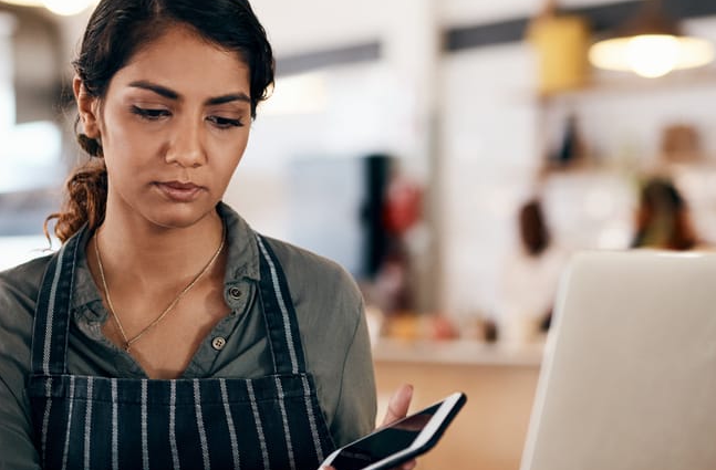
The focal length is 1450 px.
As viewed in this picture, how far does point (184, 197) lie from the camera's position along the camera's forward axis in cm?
184

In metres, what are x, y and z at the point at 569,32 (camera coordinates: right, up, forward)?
(1.23, 1.18, 8.67)

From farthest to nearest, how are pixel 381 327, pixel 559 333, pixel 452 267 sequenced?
1. pixel 452 267
2. pixel 381 327
3. pixel 559 333

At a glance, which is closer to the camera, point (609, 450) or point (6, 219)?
point (609, 450)

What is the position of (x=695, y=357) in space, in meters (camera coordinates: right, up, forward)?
(0.30, -0.11, 1.31)

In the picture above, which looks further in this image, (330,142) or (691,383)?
(330,142)

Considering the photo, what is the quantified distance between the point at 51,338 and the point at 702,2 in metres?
7.04

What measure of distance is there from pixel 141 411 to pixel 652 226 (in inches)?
172

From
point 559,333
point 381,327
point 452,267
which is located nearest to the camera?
point 559,333

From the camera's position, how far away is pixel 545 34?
8740 millimetres

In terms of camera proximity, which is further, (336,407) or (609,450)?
(336,407)

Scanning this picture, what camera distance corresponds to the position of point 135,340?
6.28 ft

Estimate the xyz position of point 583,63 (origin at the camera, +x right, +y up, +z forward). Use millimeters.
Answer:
(1323, 1007, 8719)

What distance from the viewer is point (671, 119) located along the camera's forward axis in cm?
852

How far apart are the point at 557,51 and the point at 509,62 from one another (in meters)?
0.67

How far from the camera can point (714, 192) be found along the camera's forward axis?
27.3 ft

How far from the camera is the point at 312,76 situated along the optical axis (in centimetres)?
1027

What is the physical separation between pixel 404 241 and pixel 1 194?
108 inches

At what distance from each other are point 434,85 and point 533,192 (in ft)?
3.53

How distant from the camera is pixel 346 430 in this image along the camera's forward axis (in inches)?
76.7

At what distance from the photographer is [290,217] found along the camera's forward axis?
10.2m

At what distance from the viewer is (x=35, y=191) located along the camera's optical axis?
9558mm

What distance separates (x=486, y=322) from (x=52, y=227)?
4.95 m
